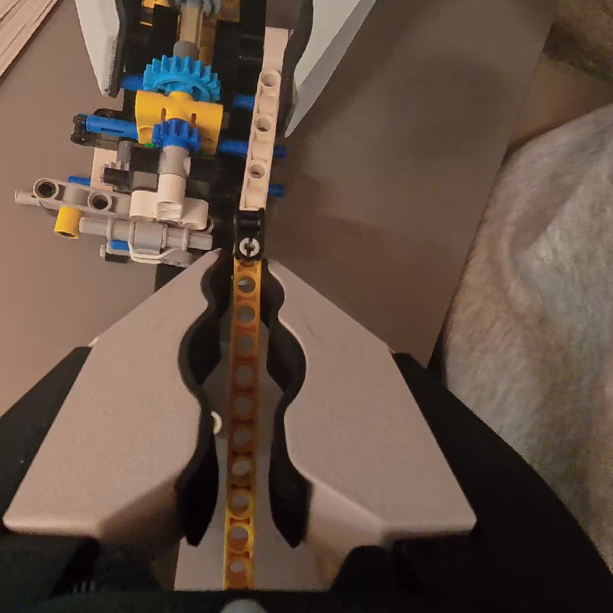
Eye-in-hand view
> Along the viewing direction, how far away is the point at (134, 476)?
6.8 cm
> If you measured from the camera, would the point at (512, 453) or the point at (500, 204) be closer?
The point at (512, 453)
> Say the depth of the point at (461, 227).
22.3 cm
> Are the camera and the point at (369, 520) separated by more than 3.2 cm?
Yes
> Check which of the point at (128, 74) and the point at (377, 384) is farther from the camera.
The point at (128, 74)
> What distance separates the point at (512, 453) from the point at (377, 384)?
2.3 cm
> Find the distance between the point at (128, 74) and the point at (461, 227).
15.1 cm
